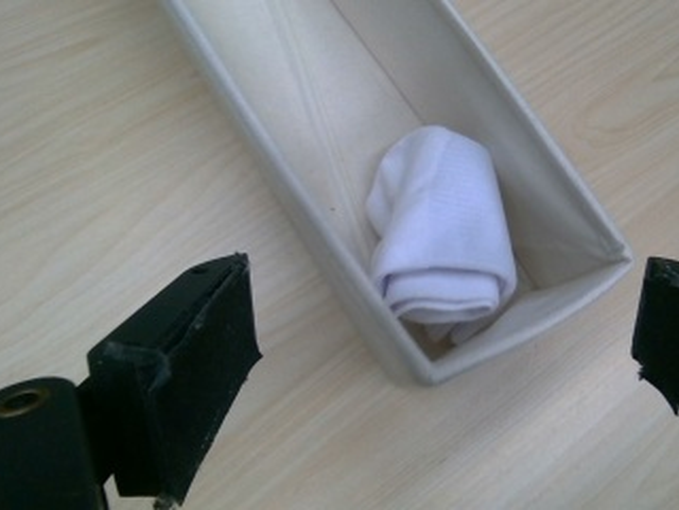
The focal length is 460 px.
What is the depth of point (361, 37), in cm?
30.8
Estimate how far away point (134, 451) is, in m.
0.062
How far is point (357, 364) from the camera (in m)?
0.263
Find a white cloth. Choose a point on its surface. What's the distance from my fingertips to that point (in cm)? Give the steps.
Where the fingertips would meet: at (442, 285), depth ≈ 11.4 cm
White cloth: at (442, 260), depth ≈ 20.4 cm
Ahead = object depth - fingertip depth = 20.4 - 11.4 = 9.0 cm
Right of the fingertips ≈ 0.8 cm
Down from the fingertips ≈ -0.5 cm
Straight-line distance = sqrt(ahead^2 + right^2 + down^2) = sqrt(9.0^2 + 0.8^2 + (-0.5)^2) = 9.0 cm
